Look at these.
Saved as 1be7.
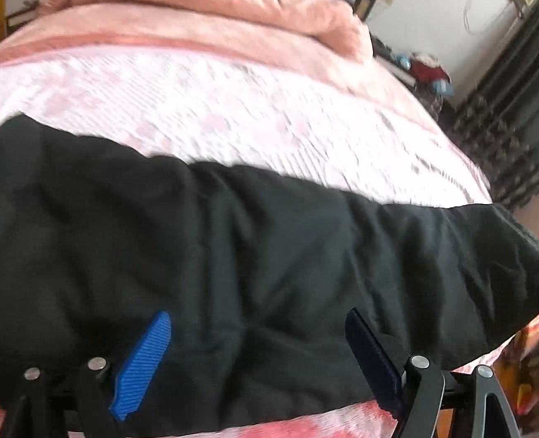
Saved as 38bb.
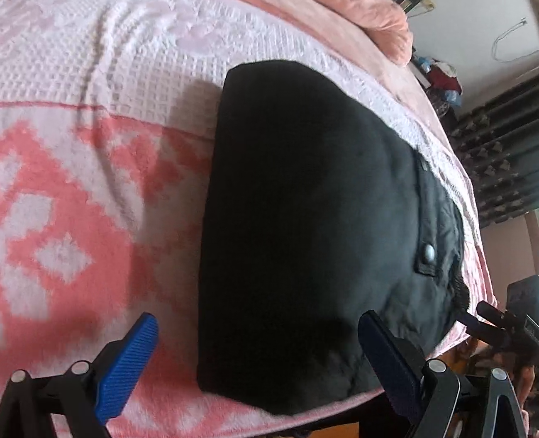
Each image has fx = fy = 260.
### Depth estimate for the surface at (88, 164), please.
0.139 m.

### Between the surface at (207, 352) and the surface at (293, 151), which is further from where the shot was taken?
The surface at (293, 151).

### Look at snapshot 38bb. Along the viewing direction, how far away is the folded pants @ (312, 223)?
0.129 m.

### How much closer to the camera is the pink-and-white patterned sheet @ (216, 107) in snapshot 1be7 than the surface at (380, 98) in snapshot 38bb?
0.182 m.

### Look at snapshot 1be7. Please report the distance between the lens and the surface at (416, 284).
0.216 m.

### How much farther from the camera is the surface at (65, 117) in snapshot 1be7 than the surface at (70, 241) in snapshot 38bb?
0.079 m.

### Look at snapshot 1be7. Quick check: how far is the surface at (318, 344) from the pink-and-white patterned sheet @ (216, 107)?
0.274 m.

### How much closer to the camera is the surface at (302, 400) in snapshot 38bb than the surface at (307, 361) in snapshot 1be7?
0.044 m.

